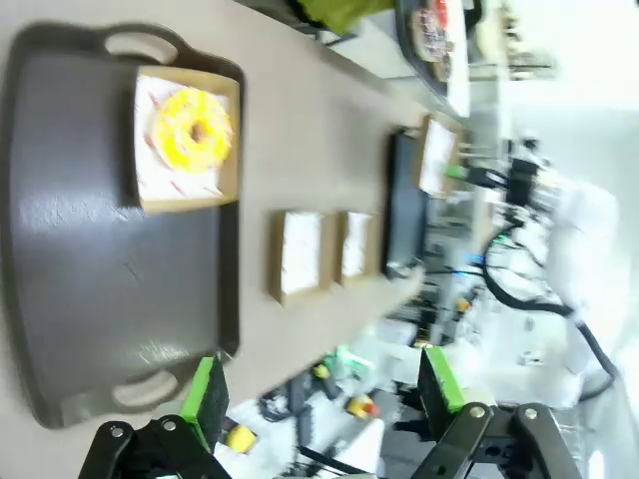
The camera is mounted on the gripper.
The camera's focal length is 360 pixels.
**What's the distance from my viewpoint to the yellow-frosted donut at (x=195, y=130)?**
0.35 metres

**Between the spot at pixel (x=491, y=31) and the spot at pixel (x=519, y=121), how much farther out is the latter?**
0.57 metres

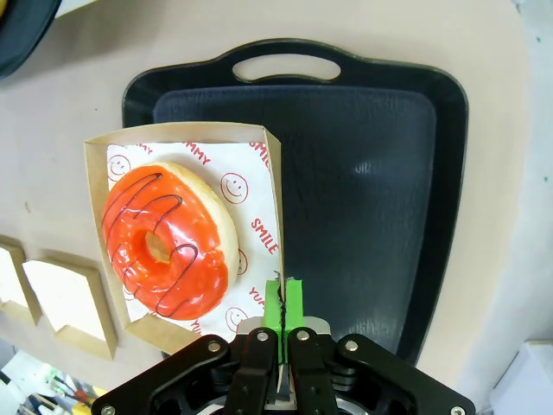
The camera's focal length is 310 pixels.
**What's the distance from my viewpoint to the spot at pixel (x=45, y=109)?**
0.29 metres

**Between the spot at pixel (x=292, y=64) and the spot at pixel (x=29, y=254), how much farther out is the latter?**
0.14 metres

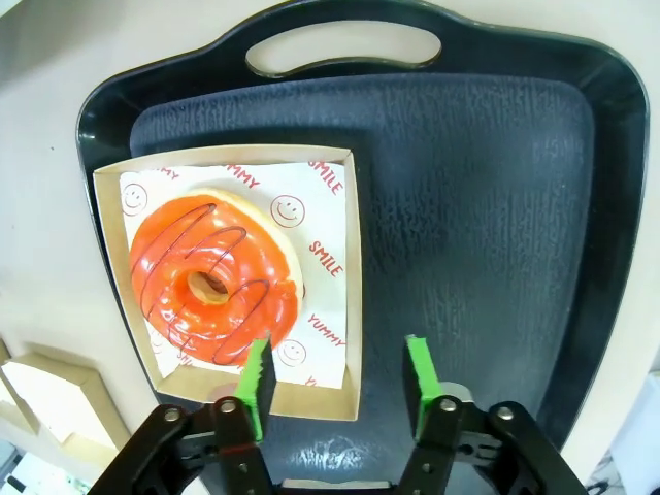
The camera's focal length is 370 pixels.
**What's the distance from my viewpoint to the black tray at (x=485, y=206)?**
0.17 metres

